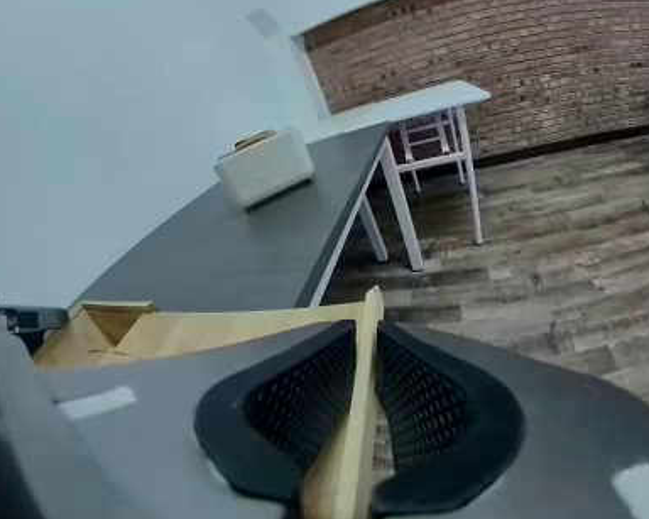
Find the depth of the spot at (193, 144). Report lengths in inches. The spot at (193, 144) sits about 39.0 inches away.
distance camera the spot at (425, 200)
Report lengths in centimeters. Looks like 167.2 centimeters.
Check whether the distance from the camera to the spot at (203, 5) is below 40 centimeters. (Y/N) N
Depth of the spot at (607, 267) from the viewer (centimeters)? The depth is 66.6 centimeters.
